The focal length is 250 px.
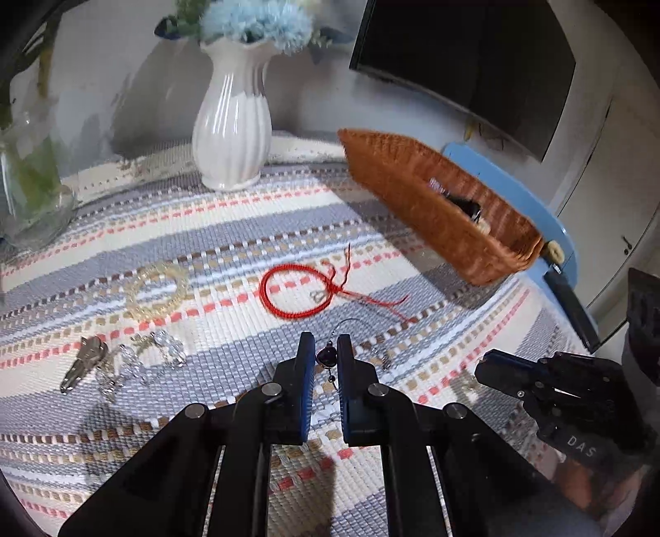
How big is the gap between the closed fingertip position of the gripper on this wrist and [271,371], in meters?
0.043

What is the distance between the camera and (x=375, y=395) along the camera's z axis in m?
0.078

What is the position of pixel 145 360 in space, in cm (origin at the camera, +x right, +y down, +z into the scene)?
(-11.5, 5.4, 12.3)

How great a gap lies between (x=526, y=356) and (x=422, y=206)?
19.3cm

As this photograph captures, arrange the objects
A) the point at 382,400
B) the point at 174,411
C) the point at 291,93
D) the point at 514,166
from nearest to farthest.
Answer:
the point at 382,400 → the point at 174,411 → the point at 291,93 → the point at 514,166

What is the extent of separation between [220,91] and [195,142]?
61 mm

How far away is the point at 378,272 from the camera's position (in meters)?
0.223

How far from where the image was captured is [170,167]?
0.260 meters

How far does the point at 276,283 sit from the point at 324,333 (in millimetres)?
53

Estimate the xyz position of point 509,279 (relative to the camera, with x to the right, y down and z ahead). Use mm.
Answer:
(240, 5, 272)

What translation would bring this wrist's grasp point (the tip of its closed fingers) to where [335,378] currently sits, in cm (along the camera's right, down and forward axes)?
(0.5, 3.0, 1.8)

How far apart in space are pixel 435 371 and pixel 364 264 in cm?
11.1

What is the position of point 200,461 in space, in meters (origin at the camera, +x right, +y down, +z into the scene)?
(-0.034, 0.050, 0.048)

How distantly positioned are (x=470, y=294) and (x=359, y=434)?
21.5 cm

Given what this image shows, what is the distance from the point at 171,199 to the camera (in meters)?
0.236

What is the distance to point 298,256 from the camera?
0.216m

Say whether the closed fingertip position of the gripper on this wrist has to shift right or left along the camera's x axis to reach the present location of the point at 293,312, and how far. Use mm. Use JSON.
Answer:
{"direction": "left", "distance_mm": 24}

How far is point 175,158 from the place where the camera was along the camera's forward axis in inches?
10.52

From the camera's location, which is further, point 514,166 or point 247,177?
point 514,166

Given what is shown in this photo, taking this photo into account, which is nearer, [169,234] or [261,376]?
[261,376]

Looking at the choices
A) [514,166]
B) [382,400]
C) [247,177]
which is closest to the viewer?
[382,400]

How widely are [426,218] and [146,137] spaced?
415 millimetres

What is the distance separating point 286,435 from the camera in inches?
2.64

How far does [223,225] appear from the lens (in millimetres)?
223

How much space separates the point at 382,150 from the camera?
367 millimetres

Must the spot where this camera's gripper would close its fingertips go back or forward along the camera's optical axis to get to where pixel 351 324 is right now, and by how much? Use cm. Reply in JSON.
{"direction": "forward", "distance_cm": 5.0}
